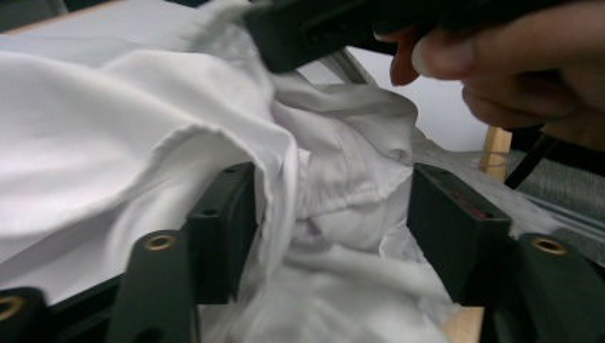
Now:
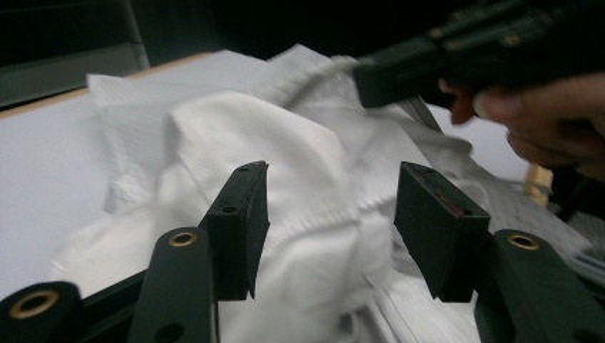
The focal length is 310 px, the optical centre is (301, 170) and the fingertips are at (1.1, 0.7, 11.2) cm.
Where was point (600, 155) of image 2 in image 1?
[571, 113]
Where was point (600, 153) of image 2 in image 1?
[572, 111]
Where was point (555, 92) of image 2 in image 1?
[517, 34]
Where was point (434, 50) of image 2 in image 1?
out of view
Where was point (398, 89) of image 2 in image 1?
[306, 41]
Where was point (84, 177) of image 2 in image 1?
out of view
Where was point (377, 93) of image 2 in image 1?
[281, 50]
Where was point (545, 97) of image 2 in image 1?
[504, 43]
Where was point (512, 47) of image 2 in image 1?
out of view
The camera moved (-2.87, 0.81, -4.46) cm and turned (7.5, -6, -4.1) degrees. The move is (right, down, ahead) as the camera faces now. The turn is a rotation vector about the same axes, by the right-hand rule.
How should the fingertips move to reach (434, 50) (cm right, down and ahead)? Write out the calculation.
In image 1: out of view, so can't triangulate
Estimated depth ≈ 15.0 cm
Right of the camera = (x - centre x) · depth / focal length = (434 - 301) · 15.0 / 310 = 6.4 cm
Down from the camera = (y - centre y) · depth / focal length = (50 - 170) · 15.0 / 310 = -5.8 cm
From the fingertips = (right, down, depth) - fingertips = (6.4, -5.8, 15.0) - (1.1, 0.7, 11.2) = (5.3, -6.5, 3.8) cm
Is that point where the fingertips would close? no
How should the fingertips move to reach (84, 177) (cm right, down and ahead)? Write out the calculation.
In image 1: out of view, so can't triangulate
Estimated depth ≈ 27.1 cm
Right of the camera = (x - centre x) · depth / focal length = (84 - 301) · 27.1 / 310 = -19.0 cm
Down from the camera = (y - centre y) · depth / focal length = (177 - 170) · 27.1 / 310 = 0.6 cm
From the fingertips = (right, down, depth) - fingertips = (-19.0, 0.6, 27.1) - (1.1, 0.7, 11.2) = (-20.1, -0.1, 15.9) cm
Is that point where the fingertips would close? no
